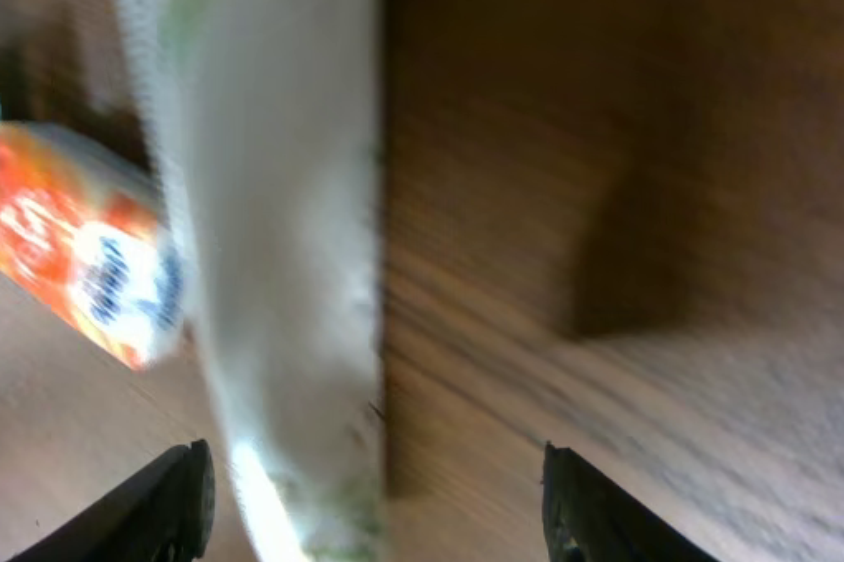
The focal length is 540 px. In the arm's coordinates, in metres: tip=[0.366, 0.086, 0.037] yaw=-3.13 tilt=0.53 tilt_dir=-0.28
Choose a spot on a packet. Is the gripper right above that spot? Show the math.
Packet: at (80, 237)
Spot straight below the gripper: (454, 378)
Error right in the image: about -0.103 m
Error up in the image: about 0.029 m
Image right, in the arm's axes = (cos(yaw), sin(yaw)) = (cos(-3.13), sin(-3.13)) = (-1.000, -0.012)
Image up, in the arm's axes = (-sin(yaw), cos(yaw)) = (0.012, -1.000)
Move = error right * image right + error up * image up = -0.103 * (-1.000, -0.012) + 0.029 * (0.012, -1.000) = (0.103, -0.028) m
New position = tip + move = (0.366, 0.086) + (0.103, -0.028) = (0.469, 0.058) m
Length of the move = sqrt(0.103^2 + (-0.028)^2) = 0.107 m
Lined up (within 0.02 m)? 0.107 >= 0.02, so no
